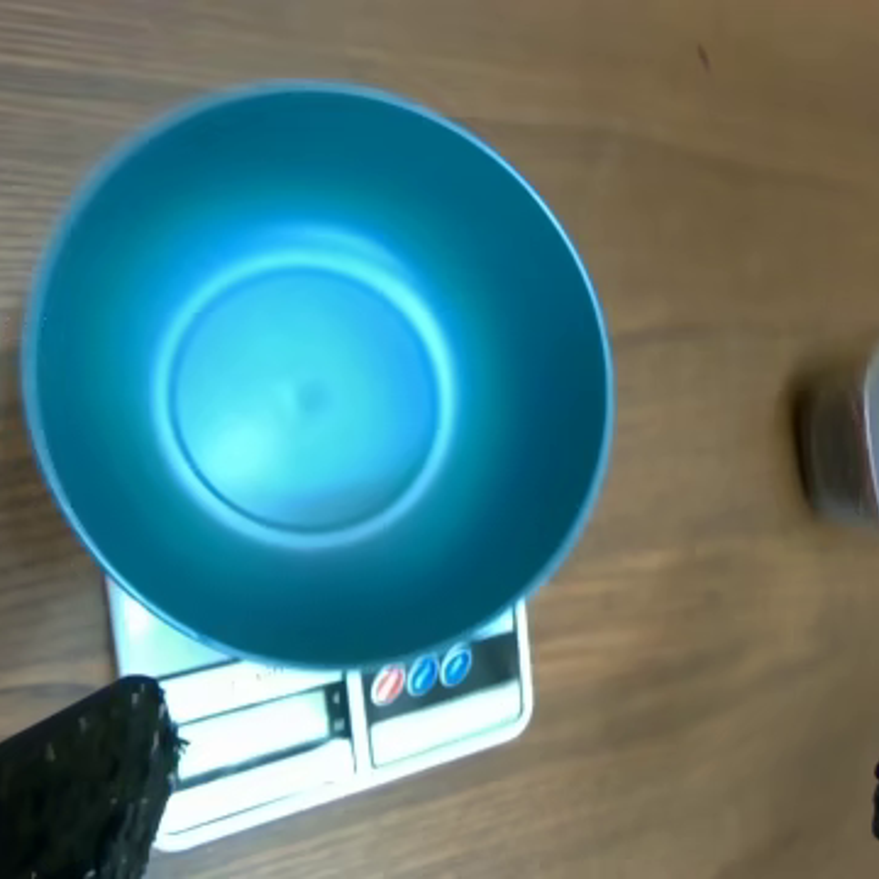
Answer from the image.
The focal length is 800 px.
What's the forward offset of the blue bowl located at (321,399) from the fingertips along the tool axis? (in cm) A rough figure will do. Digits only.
19
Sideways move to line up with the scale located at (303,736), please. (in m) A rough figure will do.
0.09 to the left
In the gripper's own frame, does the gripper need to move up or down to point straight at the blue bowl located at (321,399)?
down
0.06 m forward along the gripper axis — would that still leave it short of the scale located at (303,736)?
Yes.
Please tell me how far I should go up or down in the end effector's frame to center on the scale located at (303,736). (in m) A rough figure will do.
0.15 down
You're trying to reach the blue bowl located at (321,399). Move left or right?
left
